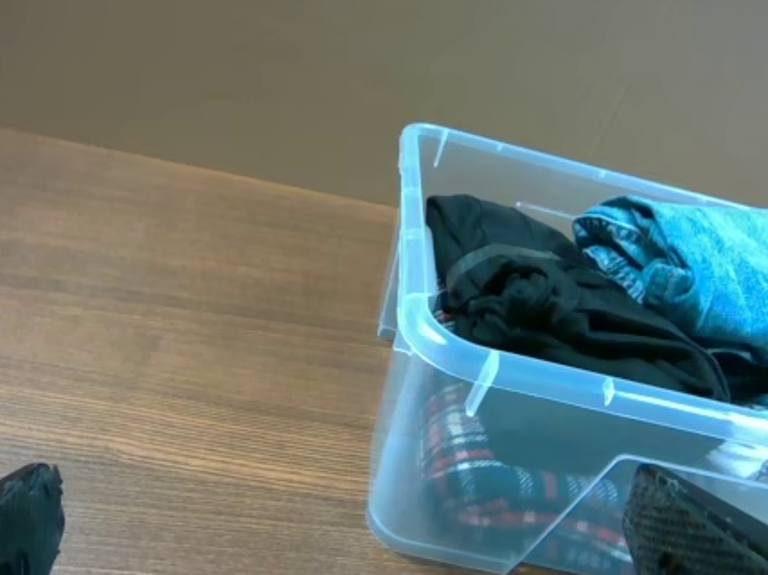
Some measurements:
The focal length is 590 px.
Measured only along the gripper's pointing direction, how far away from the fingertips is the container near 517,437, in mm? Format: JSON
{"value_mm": 104}
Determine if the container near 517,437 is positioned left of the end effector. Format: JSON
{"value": false}
